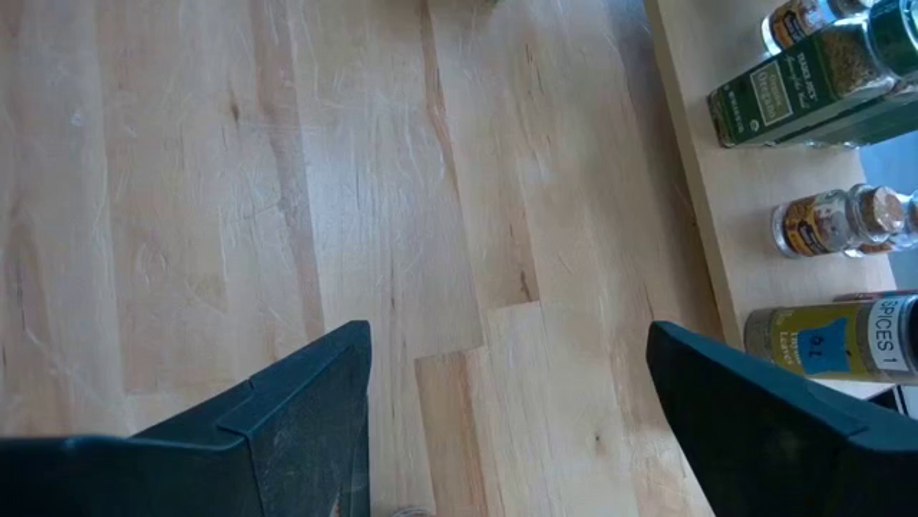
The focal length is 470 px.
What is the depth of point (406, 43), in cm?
28.5
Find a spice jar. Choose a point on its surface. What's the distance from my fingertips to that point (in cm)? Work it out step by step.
Where the fingertips would meet: at (511, 338), depth ≈ 10.9 cm
Spice jar: at (834, 221), depth ≈ 29.3 cm
Forward = object depth - fingertip depth = 29.3 - 10.9 = 18.4 cm
Right of the fingertips ≈ 22.4 cm
Down from the fingertips ≈ -4.2 cm
Straight-line distance = sqrt(forward^2 + right^2 + down^2) = sqrt(18.4^2 + 22.4^2 + (-4.2)^2) = 29.3 cm
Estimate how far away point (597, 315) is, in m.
0.31
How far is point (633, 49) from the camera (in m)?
0.36
